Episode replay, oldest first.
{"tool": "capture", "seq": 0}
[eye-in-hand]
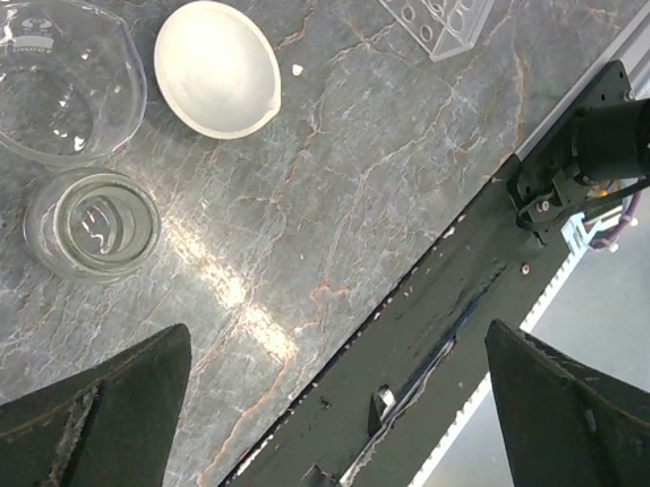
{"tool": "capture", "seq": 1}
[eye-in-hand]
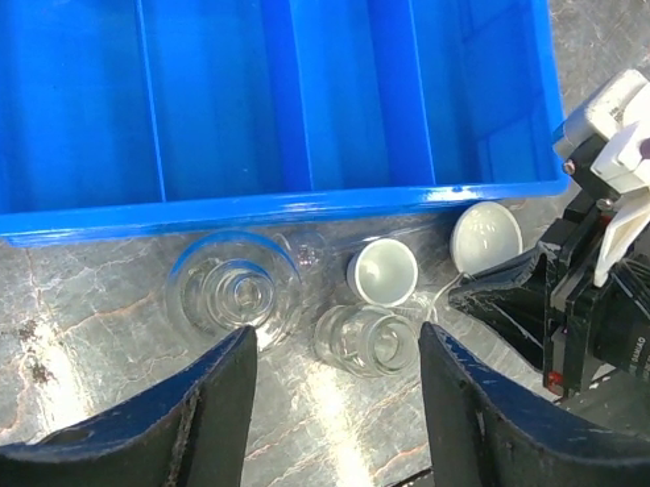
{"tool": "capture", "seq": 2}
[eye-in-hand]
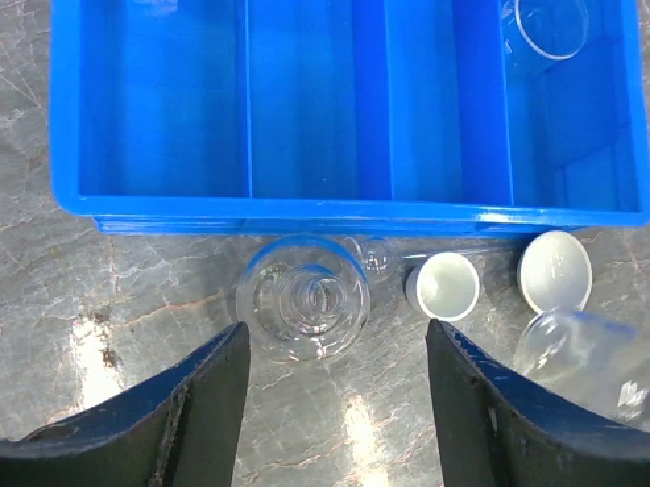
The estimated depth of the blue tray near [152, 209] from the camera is 242 mm.
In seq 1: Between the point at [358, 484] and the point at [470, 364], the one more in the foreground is the point at [470, 364].
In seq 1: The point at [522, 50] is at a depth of 357 mm.
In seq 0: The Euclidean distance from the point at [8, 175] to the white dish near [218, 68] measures 111 mm.
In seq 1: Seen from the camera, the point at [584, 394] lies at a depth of 429 mm.
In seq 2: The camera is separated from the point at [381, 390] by 350 mm.
